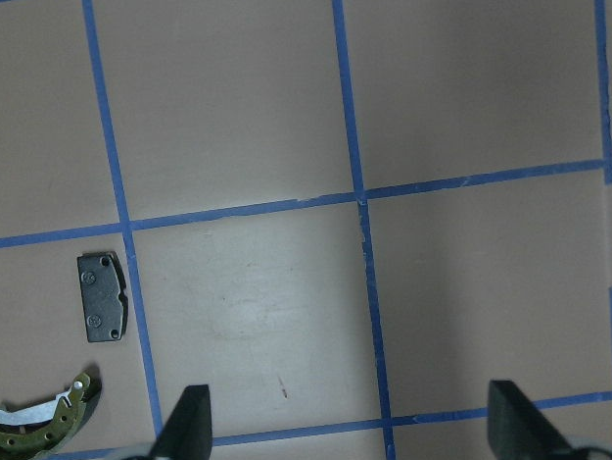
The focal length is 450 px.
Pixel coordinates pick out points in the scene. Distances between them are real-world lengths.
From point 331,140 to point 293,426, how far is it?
1.013 feet

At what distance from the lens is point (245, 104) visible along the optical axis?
467 millimetres

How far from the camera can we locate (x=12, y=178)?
0.475 meters

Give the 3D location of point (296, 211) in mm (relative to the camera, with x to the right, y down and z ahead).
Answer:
(-10, -19, 475)

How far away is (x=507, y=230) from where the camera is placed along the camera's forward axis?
0.474 m

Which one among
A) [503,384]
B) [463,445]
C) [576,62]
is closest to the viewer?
[503,384]

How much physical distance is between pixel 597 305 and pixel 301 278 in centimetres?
31.8

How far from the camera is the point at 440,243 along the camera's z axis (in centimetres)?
47.6

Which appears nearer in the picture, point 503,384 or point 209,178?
point 503,384

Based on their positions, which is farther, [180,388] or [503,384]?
[180,388]

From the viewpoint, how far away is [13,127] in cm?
47.1

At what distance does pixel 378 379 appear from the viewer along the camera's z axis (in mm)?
489

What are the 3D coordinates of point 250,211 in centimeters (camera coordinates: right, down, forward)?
(-5.8, -1.9, 47.5)

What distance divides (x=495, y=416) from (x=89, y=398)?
1.503ft

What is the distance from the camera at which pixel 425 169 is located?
1.543ft

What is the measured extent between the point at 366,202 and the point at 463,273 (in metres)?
0.127

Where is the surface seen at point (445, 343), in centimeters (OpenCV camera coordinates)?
(14.9, 12.2, 48.5)

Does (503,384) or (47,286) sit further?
(47,286)

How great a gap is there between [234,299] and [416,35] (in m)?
0.331

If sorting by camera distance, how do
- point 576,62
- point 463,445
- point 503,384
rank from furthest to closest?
point 463,445
point 576,62
point 503,384

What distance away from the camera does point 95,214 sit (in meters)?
0.477

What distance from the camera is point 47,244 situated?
1.576 ft

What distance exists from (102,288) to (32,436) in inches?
6.84
